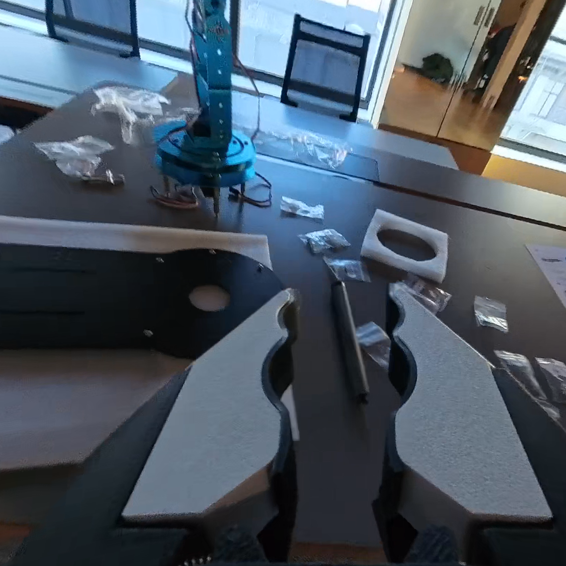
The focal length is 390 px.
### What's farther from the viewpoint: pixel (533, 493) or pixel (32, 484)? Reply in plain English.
Comparing how far pixel (533, 493) and pixel (32, 484) are from the camera, the farther is pixel (32, 484).

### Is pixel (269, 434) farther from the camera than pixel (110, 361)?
nope

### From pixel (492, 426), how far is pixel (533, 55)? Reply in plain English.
From pixel (492, 426) to pixel (533, 55) it is 343.3cm.

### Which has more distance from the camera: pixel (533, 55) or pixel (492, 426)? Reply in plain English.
In terms of distance to the camera, between pixel (492, 426) and pixel (533, 55) the larger belongs to pixel (533, 55).

